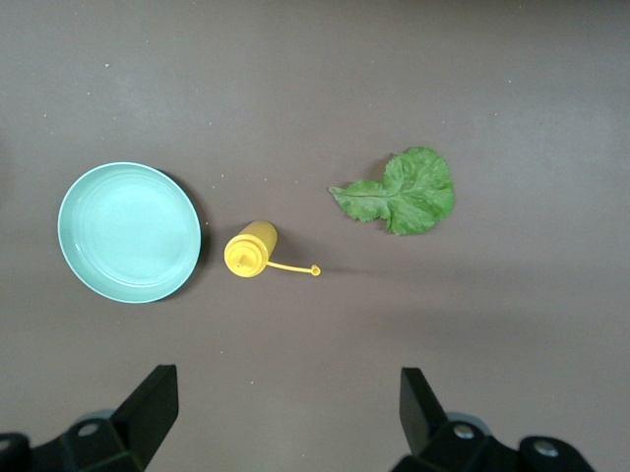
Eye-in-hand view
Input: Suppose the arm on whichever side of the frame is closer handles the mint-green plate at column 128, row 225. Is that the left-side arm?
Output: Yes.
Input: If the image were flipped top to bottom before planning, on which side, right or left, would the mint-green plate at column 128, row 225 appear?
Output: Left.
